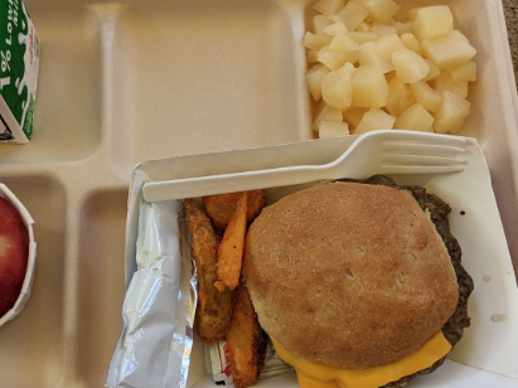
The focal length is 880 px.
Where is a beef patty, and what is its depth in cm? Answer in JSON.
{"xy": [455, 256], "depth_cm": 39.7}
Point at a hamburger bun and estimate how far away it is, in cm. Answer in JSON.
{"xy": [349, 273], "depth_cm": 37.7}
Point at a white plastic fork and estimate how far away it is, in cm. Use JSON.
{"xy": [344, 165], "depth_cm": 39.8}
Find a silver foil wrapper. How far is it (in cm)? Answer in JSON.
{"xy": [156, 313], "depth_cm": 39.0}
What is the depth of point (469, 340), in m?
0.398
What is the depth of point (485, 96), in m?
0.445
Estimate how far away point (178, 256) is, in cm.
40.6
